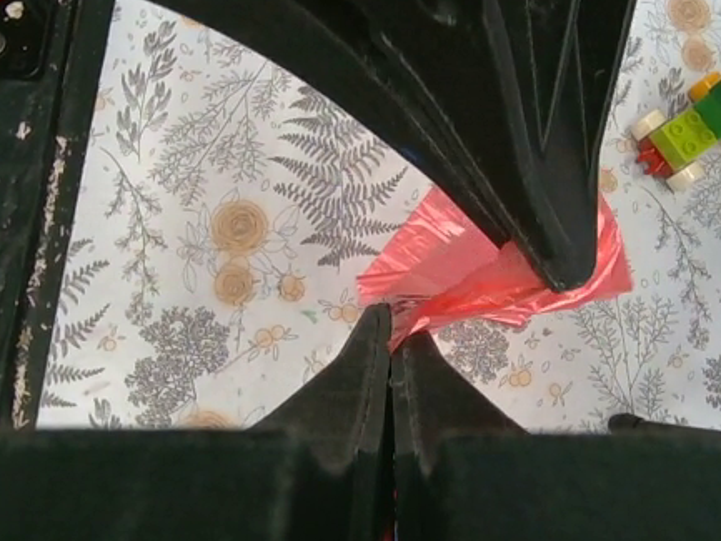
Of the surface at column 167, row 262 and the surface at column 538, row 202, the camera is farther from the surface at column 167, row 262.
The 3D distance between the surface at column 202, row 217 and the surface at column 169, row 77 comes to 11.0 cm.
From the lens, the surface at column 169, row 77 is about 48.4 cm away.
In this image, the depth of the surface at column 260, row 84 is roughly 48.8 cm.
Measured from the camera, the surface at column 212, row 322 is 45.7 cm away.
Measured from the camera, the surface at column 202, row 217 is 46.9 cm away.
